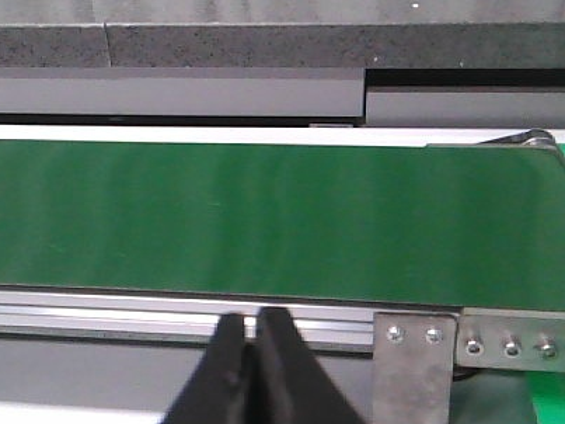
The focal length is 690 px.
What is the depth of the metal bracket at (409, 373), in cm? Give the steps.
Real size ~ 3.3 cm
Opposite edges: (373, 371), (451, 376)
Size in pixels = sqrt((451 - 373)**2 + (376 - 371)**2) = 78 px
Distance from the camera = focal length * real size / size in pixels = 690 * 3.3 / 78 = 29.2 cm
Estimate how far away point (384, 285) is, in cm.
30.3
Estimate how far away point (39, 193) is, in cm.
39.1
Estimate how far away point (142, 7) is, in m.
0.631
